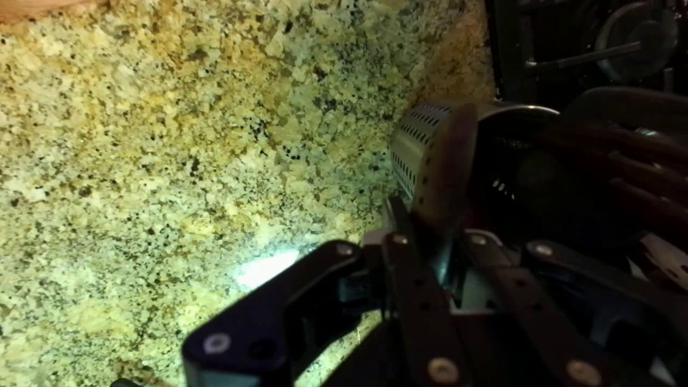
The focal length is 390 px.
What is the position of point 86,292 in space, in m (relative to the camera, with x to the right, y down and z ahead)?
(-0.309, 0.117, 0.470)

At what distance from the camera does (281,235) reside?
460 mm

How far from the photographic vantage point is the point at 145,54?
401 mm

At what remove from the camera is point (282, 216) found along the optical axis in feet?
1.49

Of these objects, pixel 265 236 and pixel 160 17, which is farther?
pixel 265 236

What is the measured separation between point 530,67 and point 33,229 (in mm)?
568

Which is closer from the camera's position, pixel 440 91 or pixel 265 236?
pixel 440 91

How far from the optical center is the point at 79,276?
46.3cm

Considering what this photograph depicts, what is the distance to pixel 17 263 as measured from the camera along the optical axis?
1.497 ft

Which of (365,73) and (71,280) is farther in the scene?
(71,280)

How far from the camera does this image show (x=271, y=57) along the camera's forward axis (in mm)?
407

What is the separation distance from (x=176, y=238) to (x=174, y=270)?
4.1 cm

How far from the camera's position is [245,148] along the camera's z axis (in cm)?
43.1

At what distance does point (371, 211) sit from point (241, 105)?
0.18m

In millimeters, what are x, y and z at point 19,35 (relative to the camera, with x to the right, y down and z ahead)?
(-324, -158, 392)

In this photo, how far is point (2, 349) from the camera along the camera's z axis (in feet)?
1.59

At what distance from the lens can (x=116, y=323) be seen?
48.2cm

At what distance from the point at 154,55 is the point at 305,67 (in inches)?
6.02

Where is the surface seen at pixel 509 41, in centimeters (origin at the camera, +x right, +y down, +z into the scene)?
(16.4, -15.5, 39.8)

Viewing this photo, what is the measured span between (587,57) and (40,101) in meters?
0.56

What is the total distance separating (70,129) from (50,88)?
0.04 metres
